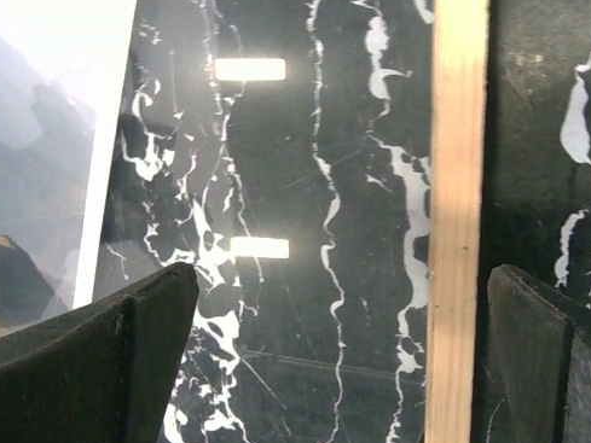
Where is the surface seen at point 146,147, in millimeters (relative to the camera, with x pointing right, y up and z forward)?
(-66, 34, 249)

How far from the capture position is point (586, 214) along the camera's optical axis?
0.527 ft

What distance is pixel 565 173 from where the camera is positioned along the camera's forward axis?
0.530 ft

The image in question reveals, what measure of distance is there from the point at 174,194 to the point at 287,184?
6.0 cm

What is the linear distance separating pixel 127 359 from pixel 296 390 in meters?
0.14

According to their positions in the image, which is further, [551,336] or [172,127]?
[172,127]

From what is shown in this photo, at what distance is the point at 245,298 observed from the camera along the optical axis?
240mm

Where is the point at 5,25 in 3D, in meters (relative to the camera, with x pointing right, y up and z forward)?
(-0.138, 0.095, 0.270)

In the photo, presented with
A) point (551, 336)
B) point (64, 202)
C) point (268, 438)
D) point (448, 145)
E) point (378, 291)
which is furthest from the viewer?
point (64, 202)

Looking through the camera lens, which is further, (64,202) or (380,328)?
(64,202)

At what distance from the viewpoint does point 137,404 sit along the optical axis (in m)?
0.12

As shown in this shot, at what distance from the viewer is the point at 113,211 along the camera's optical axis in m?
0.27

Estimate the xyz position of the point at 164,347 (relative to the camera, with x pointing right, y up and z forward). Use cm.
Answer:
(-3.1, -3.0, 13.2)

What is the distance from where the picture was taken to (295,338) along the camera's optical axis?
0.23m

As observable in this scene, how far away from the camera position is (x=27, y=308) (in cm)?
31.2

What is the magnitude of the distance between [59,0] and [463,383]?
0.785 ft

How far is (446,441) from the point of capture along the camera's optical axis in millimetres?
190

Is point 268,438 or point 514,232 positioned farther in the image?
point 268,438

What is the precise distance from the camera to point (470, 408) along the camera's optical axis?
196 millimetres

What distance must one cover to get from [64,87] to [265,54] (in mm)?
108

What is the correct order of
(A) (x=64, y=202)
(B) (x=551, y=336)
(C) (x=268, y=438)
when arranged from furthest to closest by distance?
(A) (x=64, y=202) > (C) (x=268, y=438) > (B) (x=551, y=336)

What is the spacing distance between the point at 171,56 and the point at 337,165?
8.9 centimetres

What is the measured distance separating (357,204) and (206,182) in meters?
0.07
